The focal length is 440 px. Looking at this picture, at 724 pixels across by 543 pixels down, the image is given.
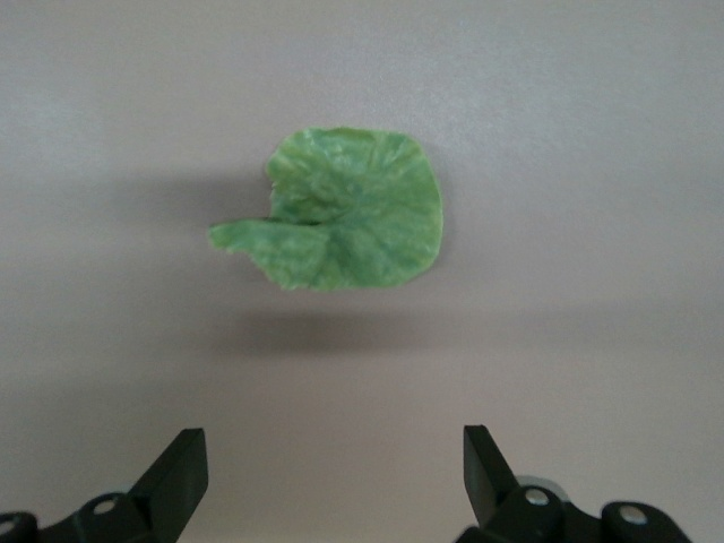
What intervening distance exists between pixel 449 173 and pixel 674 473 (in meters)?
0.279

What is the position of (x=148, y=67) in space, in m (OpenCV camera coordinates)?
(-0.128, -0.122, 0.257)

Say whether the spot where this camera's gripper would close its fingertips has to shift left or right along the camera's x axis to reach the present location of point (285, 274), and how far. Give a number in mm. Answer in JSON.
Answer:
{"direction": "left", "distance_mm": 38}

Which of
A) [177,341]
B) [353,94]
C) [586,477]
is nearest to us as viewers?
[353,94]

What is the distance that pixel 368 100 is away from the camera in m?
0.259

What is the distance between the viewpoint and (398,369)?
0.304 meters

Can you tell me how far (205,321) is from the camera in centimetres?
29.9

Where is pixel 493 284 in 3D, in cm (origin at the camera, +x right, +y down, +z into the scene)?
(8.5, 0.7, 28.7)

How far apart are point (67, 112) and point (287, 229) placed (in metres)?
0.152

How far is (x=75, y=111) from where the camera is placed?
0.264m

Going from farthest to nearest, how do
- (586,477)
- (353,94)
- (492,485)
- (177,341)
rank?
(586,477)
(177,341)
(353,94)
(492,485)

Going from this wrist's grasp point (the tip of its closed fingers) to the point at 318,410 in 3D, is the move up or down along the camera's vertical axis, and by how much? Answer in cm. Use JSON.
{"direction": "down", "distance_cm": 3.8}

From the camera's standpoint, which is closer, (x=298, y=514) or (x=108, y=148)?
(x=108, y=148)

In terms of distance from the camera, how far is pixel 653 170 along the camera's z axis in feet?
0.872

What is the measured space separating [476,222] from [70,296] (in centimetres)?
27.6

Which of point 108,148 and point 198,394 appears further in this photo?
point 198,394

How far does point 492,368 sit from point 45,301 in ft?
1.018

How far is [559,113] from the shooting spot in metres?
0.259

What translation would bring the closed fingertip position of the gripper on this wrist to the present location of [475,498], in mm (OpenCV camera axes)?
(45, 9, -32)

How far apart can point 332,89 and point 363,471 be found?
26.6 cm

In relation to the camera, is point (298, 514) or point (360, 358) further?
point (298, 514)

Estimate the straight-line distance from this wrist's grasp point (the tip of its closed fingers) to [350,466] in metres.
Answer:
0.182

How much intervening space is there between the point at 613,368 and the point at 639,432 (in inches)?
2.26

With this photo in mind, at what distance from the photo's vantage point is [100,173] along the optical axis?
274mm

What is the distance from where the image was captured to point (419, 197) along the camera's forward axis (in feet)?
0.893

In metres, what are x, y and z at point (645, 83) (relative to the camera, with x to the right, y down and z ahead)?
(0.164, -0.111, 0.253)

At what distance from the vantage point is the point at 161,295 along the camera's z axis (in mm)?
294
